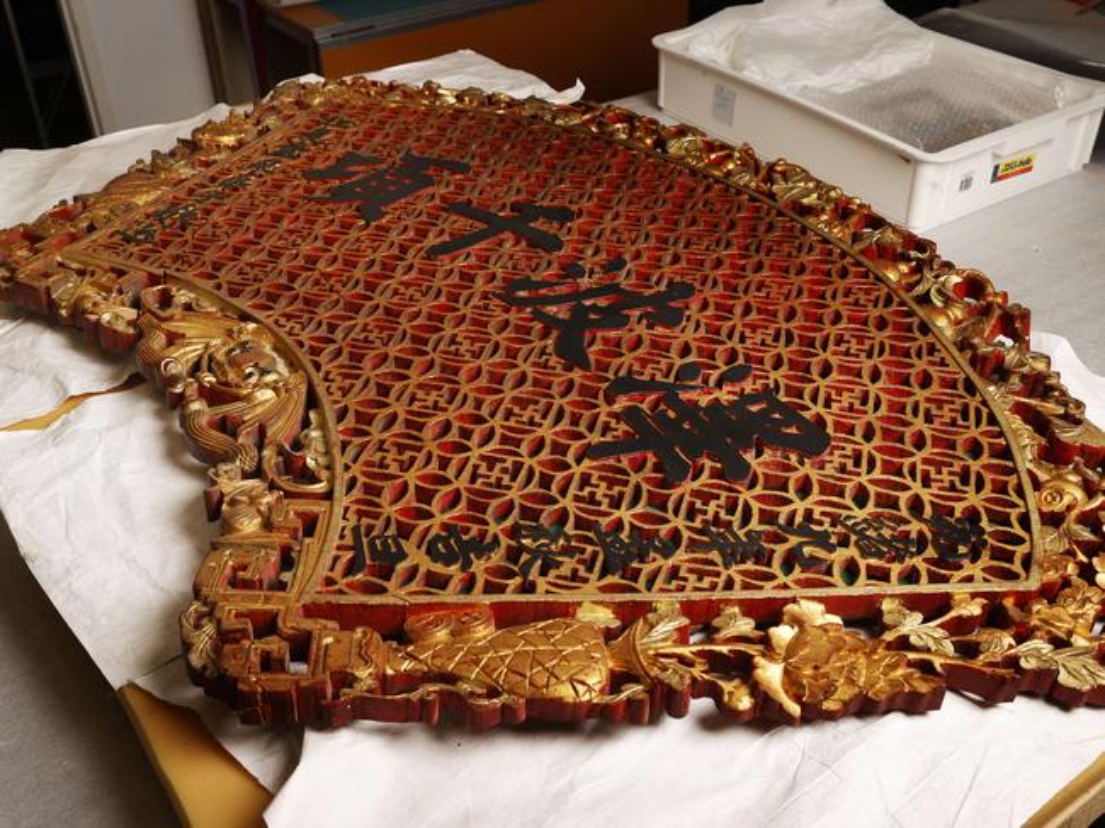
Question: How long is the chinese character carving at (708, 425) at its longest point? I need it in meters. Round it.
Answer: 0.2 m.

Question: Give the 3D distance separating the chinese character carving at (708, 425) and the carved leaf motif at (847, 669). I need it in meters. Round it.
Answer: 0.3 m.

Question: I want to know how far the carved leaf motif at (847, 669) is from the camera. I need it in meters. Round it.
Answer: 1.2 m.

